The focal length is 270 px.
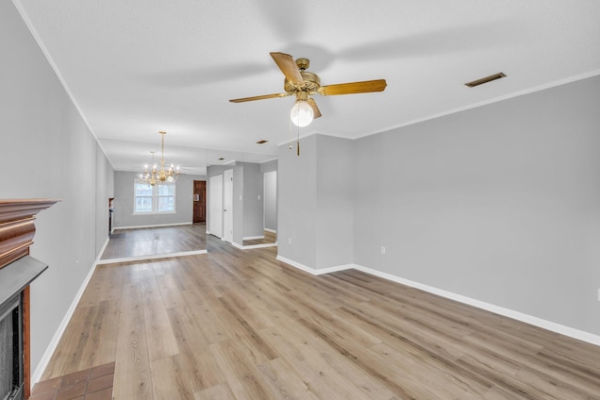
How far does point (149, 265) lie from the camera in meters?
5.13

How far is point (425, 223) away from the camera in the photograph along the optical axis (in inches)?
150

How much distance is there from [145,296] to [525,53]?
15.7ft

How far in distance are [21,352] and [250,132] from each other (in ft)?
12.2

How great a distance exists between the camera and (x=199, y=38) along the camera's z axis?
191 centimetres

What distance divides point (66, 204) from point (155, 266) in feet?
8.75

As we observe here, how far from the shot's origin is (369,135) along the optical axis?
467cm

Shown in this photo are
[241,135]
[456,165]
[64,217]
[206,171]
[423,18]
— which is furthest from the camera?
[206,171]

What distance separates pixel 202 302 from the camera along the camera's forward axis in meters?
3.35

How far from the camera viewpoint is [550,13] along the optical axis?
166 centimetres

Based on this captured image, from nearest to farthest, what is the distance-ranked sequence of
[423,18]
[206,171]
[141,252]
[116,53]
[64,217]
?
1. [423,18]
2. [116,53]
3. [64,217]
4. [141,252]
5. [206,171]

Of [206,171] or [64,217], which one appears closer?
[64,217]

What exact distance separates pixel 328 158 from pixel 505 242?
9.05 feet

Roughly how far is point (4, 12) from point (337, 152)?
4.05 metres

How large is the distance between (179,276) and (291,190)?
96.8 inches

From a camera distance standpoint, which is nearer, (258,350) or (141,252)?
(258,350)

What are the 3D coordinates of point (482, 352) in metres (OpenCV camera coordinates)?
(1.59, 1.32, 2.30)

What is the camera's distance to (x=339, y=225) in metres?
4.80

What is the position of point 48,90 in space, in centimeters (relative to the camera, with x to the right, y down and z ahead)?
(-203, -89, 216)

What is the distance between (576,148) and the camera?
255 centimetres

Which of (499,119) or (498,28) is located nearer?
(498,28)

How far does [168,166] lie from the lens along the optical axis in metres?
7.55

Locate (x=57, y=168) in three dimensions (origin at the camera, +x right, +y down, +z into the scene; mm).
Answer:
(-2150, -280, 2367)
